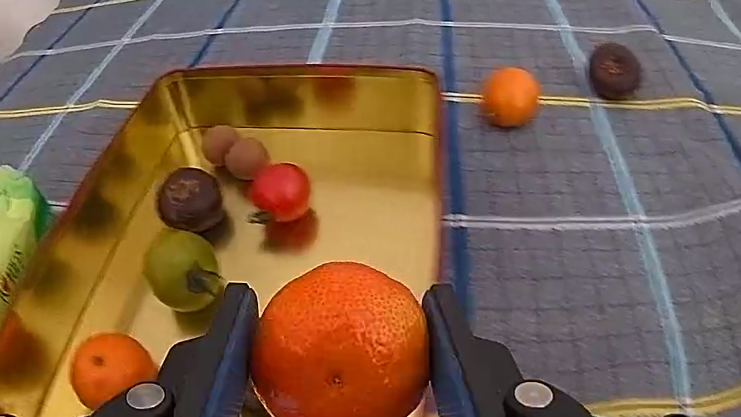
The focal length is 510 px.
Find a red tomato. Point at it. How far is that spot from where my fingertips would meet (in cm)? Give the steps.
Where the fingertips would meet: at (339, 301), depth ~ 13.1 cm
Red tomato: at (282, 191), depth ~ 25.6 cm
Ahead = object depth - fingertip depth = 25.6 - 13.1 = 12.5 cm
Right of the fingertips ~ -2.9 cm
Down from the fingertips ~ -2.3 cm
Straight-line distance = sqrt(ahead**2 + right**2 + down**2) = sqrt(12.5**2 + (-2.9)**2 + (-2.3)**2) = 13.0 cm
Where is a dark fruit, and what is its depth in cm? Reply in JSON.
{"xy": [188, 199], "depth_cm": 26.1}
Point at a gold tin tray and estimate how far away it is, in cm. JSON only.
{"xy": [345, 118], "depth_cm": 31.3}
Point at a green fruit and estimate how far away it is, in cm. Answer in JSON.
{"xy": [180, 282], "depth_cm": 21.4}
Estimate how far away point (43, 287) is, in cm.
20.6
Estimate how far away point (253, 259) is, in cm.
25.7
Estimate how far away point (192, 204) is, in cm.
26.0
